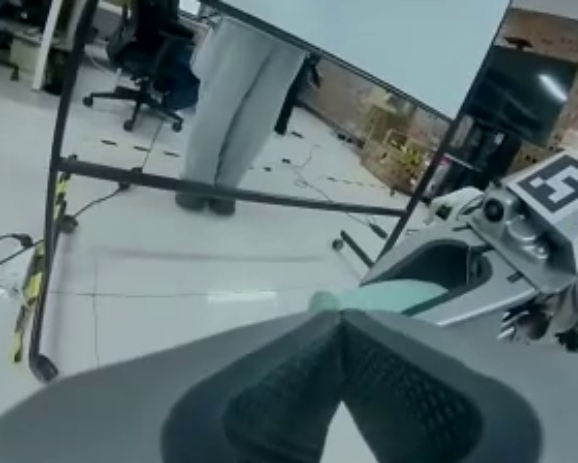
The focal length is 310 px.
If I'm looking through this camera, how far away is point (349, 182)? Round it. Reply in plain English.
Point (349, 182) sits about 315 centimetres away.
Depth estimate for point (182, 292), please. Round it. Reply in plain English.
Roughly 119 centimetres.
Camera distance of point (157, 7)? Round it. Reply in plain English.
Estimated at 167 centimetres.
